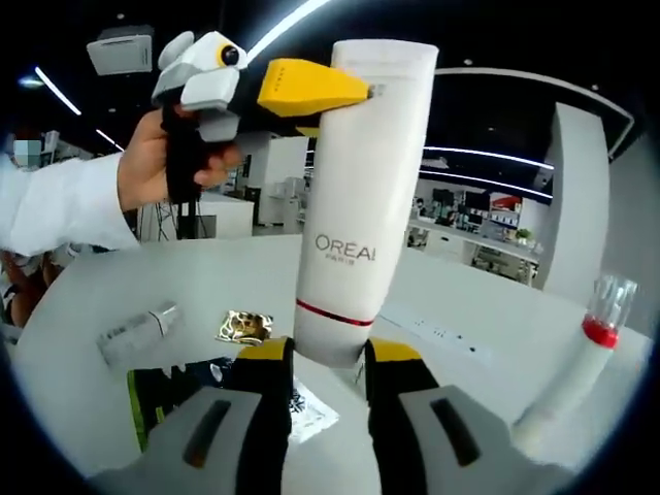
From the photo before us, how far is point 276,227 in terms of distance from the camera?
4634 mm

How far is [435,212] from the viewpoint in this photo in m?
5.137

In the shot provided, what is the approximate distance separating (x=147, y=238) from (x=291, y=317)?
1861 mm

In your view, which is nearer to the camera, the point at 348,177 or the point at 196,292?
the point at 348,177

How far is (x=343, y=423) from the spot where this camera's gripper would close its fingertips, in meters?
0.089

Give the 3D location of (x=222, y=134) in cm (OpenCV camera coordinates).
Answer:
(-6.3, -6.6, 10.5)

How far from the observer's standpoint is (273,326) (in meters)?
0.259

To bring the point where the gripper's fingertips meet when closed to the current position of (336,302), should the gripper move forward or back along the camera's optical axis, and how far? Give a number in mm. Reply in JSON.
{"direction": "back", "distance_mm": 33}

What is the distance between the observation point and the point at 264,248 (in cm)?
60.4

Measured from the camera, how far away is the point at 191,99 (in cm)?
7.6

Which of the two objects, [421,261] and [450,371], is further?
[421,261]

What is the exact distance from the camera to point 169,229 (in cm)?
151.1

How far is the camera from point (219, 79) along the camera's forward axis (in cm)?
7.4

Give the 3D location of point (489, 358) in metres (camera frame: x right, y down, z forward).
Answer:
(0.221, 0.155, 0.208)

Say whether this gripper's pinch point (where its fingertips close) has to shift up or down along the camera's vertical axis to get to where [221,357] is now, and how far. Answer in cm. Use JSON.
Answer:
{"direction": "down", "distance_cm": 5.7}

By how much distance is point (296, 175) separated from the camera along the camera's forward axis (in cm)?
473.1

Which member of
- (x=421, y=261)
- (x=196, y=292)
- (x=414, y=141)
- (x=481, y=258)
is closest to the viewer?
(x=414, y=141)

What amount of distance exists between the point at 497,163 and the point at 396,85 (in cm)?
545.2

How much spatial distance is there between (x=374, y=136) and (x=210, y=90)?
0.084 m

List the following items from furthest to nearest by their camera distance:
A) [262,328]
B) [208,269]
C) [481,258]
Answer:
[481,258], [208,269], [262,328]

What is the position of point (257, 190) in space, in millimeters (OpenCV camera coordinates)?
(-1593, -1252, 4580)

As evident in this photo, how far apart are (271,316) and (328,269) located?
0.221 meters

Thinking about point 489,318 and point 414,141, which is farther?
point 489,318

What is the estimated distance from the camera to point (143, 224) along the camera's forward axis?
1.342 meters

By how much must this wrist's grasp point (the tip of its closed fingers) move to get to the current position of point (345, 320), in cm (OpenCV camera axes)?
(-0.3, -2.1, -3.2)

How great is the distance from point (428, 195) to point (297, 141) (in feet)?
11.840
